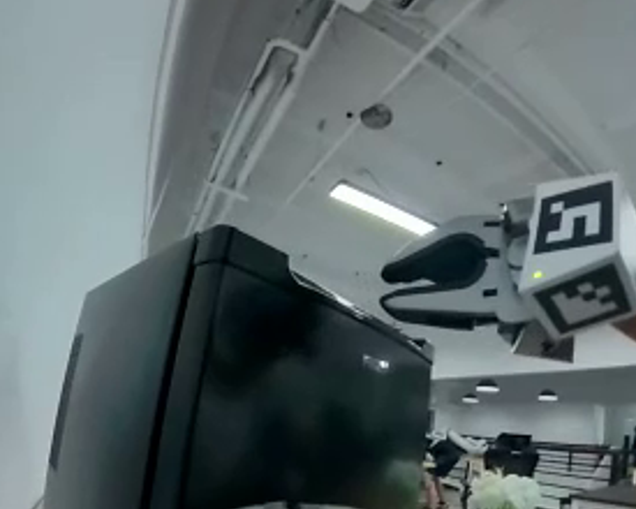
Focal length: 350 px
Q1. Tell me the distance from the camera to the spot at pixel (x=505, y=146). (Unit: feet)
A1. Approx. 10.7 ft

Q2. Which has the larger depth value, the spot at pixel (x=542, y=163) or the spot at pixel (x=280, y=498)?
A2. The spot at pixel (x=542, y=163)

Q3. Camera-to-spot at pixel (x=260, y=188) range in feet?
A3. Approx. 14.6 ft

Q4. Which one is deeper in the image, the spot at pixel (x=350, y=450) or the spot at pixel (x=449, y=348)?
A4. The spot at pixel (x=449, y=348)

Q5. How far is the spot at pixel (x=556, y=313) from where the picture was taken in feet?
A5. Approx. 0.7 ft

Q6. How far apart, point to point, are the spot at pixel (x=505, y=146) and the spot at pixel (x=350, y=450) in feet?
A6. Approx. 12.0 ft

